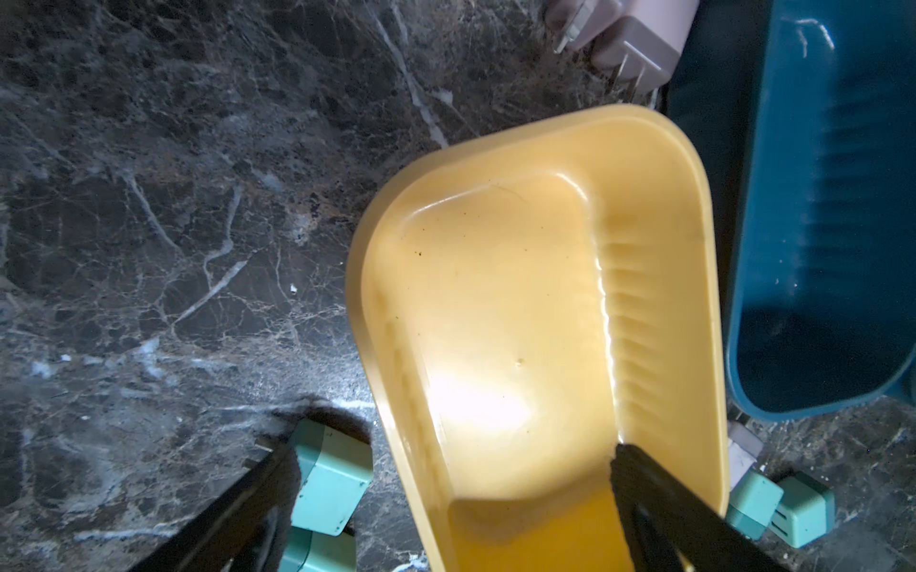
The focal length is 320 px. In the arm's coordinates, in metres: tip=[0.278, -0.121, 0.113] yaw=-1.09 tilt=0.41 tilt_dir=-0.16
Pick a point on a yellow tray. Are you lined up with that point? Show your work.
Yellow tray: pixel (520, 321)
Going straight down, the gripper lands at: (410, 350)
Offset right in the picture ≈ 0.069 m
Offset up in the picture ≈ 0.011 m
Picture right, in the arm's axes = (cos(yaw), sin(yaw)) = (cos(-1.09), sin(-1.09)) = (0.462, -0.887)
Picture up, in the arm's axes = (-sin(yaw), cos(yaw)) = (0.887, 0.462)
Move = offset right × picture right + offset up × picture up = 0.069 × (0.462, -0.887) + 0.011 × (0.887, 0.462) = (0.042, -0.056) m
New position = tip + move = (0.278, -0.121) + (0.042, -0.056) = (0.320, -0.177) m
Length of the move = √(0.042² + (-0.056)²) = 0.070 m
Lined up (within 0.02 m)? 0.070 ≥ 0.02, so no
